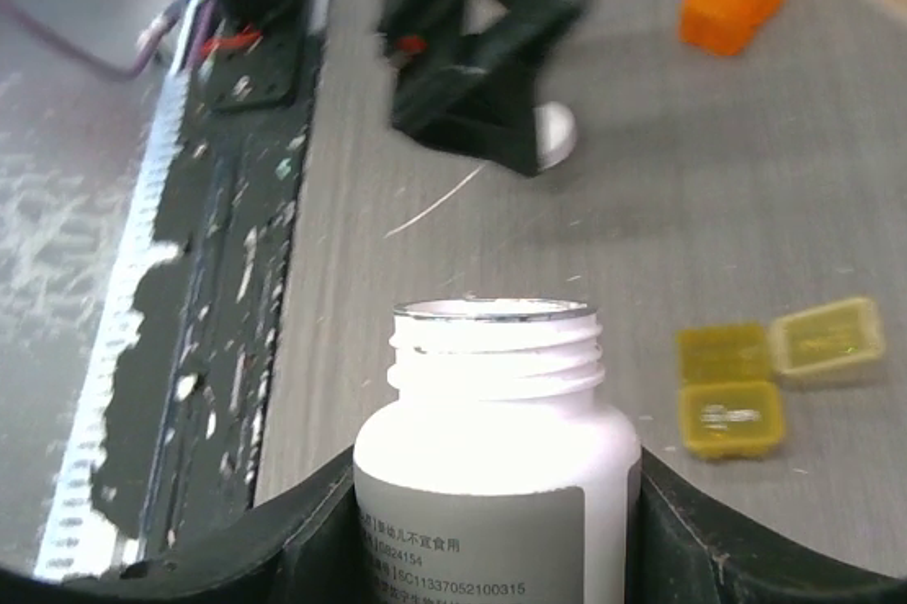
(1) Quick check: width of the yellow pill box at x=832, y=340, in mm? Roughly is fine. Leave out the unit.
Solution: 30
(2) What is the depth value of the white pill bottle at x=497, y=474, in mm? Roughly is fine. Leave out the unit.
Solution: 91
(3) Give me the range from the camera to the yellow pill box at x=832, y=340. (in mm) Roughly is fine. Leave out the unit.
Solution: 266
